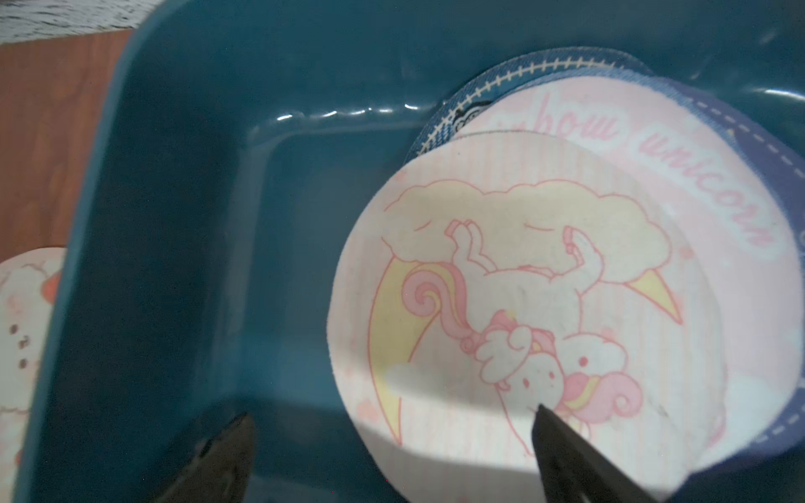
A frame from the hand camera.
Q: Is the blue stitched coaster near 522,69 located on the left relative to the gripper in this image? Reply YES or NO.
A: NO.
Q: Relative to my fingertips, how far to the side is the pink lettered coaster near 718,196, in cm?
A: Right 14.2 cm.
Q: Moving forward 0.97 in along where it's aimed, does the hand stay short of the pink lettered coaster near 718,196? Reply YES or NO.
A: YES.
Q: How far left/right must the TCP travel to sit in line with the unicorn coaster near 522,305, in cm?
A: Right 5.7 cm.
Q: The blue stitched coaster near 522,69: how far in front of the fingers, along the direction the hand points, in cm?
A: 11.1 cm.
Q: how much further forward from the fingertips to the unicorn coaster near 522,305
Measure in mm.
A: 42 mm.
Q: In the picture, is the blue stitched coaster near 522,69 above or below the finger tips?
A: Above.
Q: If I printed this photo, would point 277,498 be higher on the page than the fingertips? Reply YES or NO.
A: NO.
